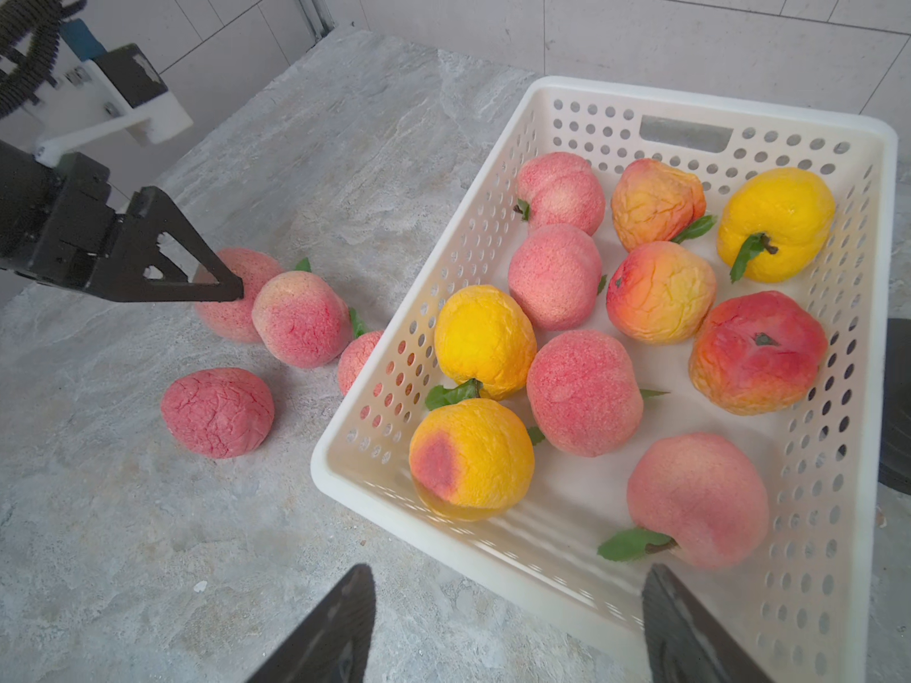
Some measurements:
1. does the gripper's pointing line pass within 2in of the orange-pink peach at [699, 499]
no
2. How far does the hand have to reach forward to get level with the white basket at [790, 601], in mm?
57mm
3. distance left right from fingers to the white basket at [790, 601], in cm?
right by 13.8cm
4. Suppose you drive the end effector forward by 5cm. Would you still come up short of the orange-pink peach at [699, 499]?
yes
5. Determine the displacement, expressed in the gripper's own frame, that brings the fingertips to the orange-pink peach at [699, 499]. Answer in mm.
right by 97mm, then down by 58mm, then forward by 83mm
